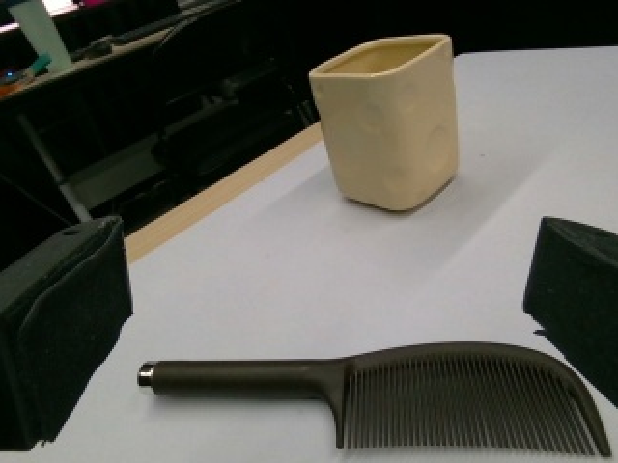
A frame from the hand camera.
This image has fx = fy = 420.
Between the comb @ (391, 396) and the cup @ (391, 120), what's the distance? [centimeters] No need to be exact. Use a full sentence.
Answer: The comb @ (391, 396) and the cup @ (391, 120) are 17 centimeters apart.
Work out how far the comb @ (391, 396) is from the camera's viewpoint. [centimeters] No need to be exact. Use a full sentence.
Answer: The z-distance from the camera to the comb @ (391, 396) is 20 centimeters.
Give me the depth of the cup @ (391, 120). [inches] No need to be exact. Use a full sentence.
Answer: The cup @ (391, 120) is at a depth of 11 inches.
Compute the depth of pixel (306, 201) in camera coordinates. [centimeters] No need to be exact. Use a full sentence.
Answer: Pixel (306, 201) is at a depth of 38 centimeters.
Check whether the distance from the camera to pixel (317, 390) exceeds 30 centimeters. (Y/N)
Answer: N
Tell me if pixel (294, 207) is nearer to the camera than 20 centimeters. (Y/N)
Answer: N
